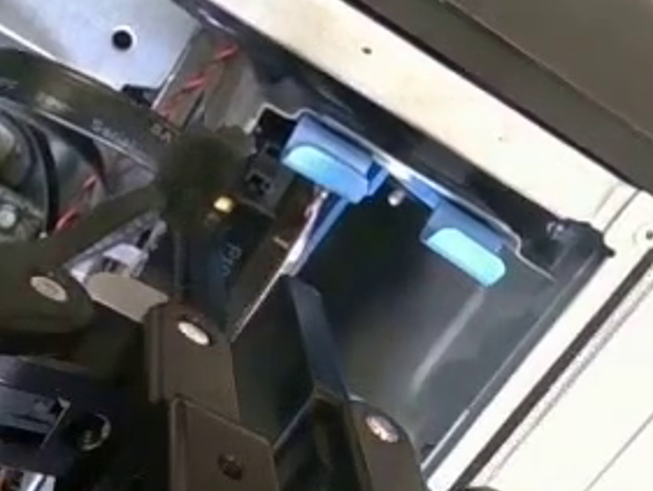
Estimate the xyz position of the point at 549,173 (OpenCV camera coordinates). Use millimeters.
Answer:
(38, -12, 167)

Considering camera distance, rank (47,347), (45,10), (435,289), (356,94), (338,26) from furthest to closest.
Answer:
1. (435,289)
2. (45,10)
3. (356,94)
4. (338,26)
5. (47,347)

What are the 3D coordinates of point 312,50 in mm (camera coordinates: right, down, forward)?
(-3, -32, 154)

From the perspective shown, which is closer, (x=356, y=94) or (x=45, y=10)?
(x=356, y=94)

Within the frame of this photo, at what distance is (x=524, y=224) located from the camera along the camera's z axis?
185mm

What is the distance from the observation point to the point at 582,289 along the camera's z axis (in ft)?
0.58

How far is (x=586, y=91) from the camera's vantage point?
162mm

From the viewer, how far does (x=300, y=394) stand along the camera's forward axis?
0.434ft

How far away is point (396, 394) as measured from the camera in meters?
0.23

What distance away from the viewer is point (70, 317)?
0.11m

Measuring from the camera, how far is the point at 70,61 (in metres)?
0.22

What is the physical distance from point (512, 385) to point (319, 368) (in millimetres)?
61

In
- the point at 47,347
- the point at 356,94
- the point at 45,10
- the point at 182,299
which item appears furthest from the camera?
the point at 45,10

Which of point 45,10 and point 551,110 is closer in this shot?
point 551,110

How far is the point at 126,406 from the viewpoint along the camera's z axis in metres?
0.11

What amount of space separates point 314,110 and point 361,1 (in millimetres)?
26

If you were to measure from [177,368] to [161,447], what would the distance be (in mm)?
21

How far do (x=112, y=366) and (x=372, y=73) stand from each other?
7.1 centimetres

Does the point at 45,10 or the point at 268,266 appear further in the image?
the point at 45,10

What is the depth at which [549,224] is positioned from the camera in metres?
0.18

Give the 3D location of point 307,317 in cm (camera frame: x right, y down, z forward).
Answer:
(-0.3, 1.2, 15.0)

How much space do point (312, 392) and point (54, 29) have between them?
128mm
